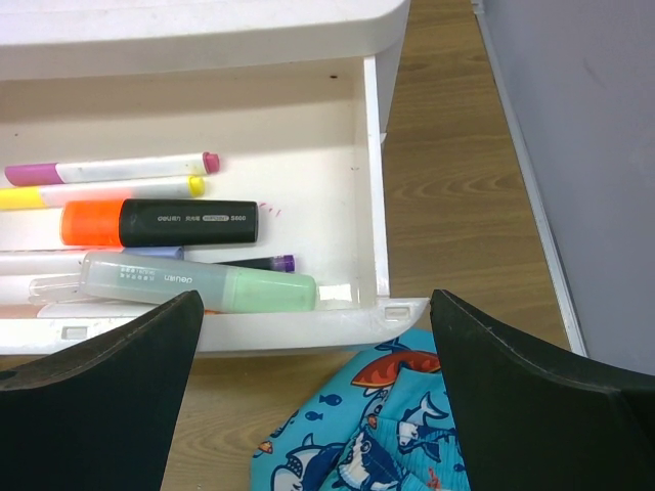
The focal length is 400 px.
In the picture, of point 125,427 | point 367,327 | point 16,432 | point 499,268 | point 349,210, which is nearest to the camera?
point 16,432

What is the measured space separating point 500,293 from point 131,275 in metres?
0.321

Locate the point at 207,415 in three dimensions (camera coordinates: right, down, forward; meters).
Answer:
(-0.106, 0.145, 0.345)

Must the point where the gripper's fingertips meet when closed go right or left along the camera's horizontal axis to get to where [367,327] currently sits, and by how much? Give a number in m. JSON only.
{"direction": "right", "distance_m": 0.020}

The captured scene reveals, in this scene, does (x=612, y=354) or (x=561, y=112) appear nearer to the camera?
(x=612, y=354)

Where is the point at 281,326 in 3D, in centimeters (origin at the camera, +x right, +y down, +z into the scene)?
(-1.8, 3.0, 15.2)

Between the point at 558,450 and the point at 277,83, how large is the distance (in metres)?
0.248

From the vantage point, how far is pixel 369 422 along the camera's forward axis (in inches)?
12.83

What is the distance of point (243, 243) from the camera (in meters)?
0.226

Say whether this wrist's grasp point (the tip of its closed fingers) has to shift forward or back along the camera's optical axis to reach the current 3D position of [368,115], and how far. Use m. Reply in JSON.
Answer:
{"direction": "forward", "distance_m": 0.028}

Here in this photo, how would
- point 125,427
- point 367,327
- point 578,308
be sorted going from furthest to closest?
1. point 578,308
2. point 367,327
3. point 125,427

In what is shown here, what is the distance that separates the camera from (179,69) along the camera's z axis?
0.588 feet

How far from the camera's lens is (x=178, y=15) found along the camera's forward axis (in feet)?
0.547

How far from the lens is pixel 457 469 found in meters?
0.321

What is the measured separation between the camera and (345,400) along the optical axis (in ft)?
1.071

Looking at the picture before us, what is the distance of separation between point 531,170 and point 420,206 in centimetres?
14.2

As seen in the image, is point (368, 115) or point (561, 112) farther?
point (561, 112)

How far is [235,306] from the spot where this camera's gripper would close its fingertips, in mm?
65

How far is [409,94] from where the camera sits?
461 millimetres

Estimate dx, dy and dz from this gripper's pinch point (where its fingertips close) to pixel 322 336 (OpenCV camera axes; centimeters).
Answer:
(0.3, 1.4, 0.2)

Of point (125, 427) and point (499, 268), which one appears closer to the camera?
point (125, 427)

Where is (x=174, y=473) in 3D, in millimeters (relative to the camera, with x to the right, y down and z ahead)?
(-129, 187, 330)

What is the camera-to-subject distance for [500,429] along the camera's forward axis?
8.8cm

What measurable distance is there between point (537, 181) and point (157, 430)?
486 millimetres

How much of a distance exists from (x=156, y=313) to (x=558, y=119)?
18.20 inches

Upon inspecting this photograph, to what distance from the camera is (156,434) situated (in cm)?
11.0
